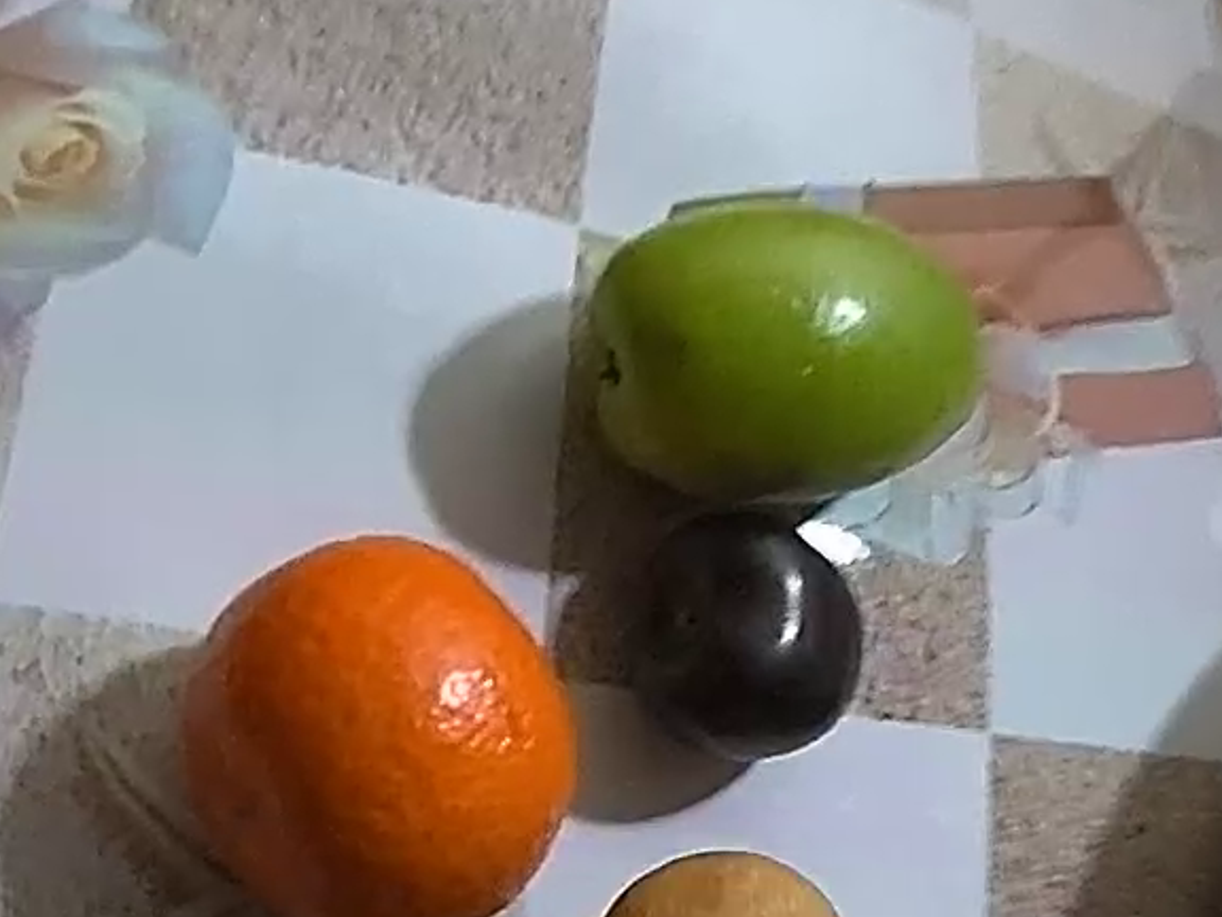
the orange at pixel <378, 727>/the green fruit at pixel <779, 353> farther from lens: the green fruit
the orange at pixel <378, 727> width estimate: 3.8 centimetres
